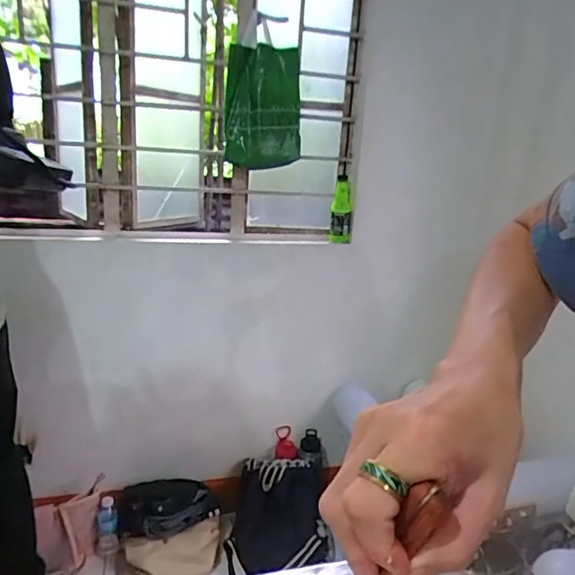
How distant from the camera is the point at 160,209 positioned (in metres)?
1.500

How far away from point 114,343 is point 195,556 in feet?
2.164

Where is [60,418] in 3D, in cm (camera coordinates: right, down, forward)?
(-65.6, 37.8, 143.8)

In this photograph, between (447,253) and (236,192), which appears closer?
(236,192)

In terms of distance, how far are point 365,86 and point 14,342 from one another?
1190 mm

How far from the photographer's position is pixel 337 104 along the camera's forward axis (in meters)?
1.502

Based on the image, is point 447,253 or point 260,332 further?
point 447,253

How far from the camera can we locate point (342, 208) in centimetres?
151.0

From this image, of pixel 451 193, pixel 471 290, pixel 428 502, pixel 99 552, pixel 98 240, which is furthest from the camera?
pixel 451 193

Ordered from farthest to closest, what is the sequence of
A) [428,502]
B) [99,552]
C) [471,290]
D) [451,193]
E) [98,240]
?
[451,193] > [99,552] > [98,240] > [471,290] > [428,502]

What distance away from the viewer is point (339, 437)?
1695 millimetres

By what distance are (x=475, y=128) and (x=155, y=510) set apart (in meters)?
1.545

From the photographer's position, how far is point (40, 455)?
1.443 meters

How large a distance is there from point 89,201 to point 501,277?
1.288m

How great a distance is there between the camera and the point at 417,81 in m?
1.464

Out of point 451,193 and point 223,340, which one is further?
point 451,193

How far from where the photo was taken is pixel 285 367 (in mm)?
1668

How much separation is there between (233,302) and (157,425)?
0.473 meters

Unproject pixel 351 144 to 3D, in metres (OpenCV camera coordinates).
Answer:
(0.191, -0.427, 1.486)

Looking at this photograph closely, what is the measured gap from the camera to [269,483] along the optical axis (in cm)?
154.1

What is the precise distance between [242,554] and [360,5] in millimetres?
1569

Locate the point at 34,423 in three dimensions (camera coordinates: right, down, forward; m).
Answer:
(-0.715, 0.385, 1.406)

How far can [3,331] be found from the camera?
977mm
